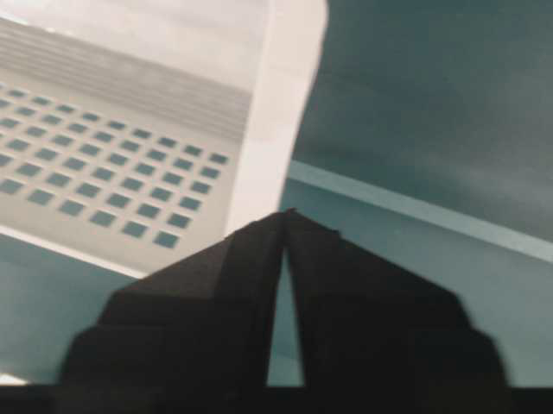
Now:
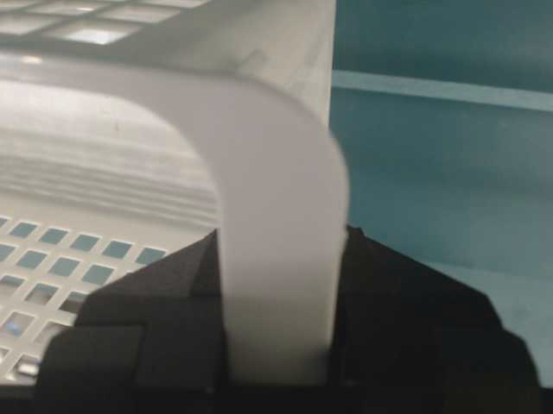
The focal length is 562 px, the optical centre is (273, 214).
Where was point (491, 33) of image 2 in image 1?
[392, 135]
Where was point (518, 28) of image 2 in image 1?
[421, 136]
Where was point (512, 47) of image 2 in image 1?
[413, 155]
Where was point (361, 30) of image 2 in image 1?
hidden
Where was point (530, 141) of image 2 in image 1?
[421, 255]
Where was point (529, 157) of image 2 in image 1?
[417, 271]
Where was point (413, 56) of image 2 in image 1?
[307, 144]
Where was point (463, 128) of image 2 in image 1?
[353, 228]
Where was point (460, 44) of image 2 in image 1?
[358, 141]
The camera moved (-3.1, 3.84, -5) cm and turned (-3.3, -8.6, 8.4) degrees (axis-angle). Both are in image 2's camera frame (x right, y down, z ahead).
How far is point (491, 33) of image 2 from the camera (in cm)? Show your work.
Same point in image 1: (392, 135)
Lens distortion: small
With the camera's turn undone = (392, 135) rotated by (3.3, 8.6, -8.4) degrees = (469, 74)
Shift in y = 74 − 33 = 41 px
Pixels from centre = 74 − 214 = -140 px
Depth = (focal length × move down − pixels from centre × move ahead) ÷ shift = (562 × 3.84 − (-140) × (-5)) ÷ 41 = (2158.08 − 700) ÷ 41 = 1458.08 ÷ 41 = 35.6 cm
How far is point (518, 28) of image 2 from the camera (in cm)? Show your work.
Same point in image 1: (421, 136)
Lens distortion: small
With the camera's turn undone = (421, 136) rotated by (3.3, 8.6, -8.4) degrees = (501, 69)
Shift in y = 69 − 28 = 41 px
Pixels from centre = 69 − 214 = -145 px
Depth = (focal length × move down − pixels from centre × move ahead) ÷ shift = (562 × 3.84 − (-145) × (-5)) ÷ 41 = (2158.08 − 725) ÷ 41 = 1433.08 ÷ 41 = 35.0 cm
